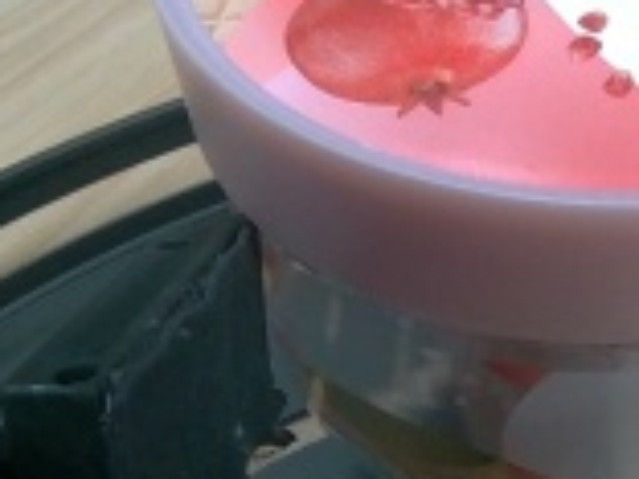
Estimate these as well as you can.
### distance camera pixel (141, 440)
I'd say 7.4 cm.

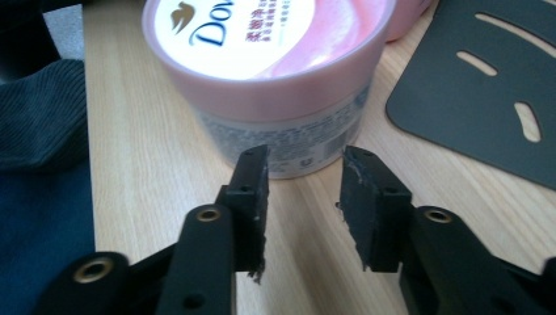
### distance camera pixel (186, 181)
I'd say 15.2 cm.

